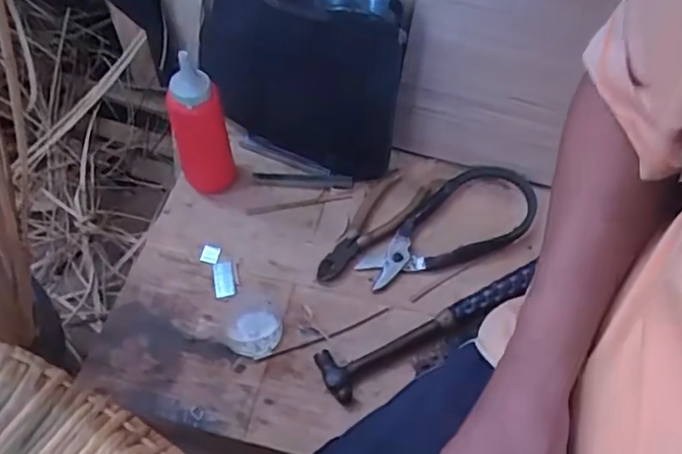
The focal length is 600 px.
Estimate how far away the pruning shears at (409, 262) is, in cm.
65.9
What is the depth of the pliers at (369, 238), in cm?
64.9
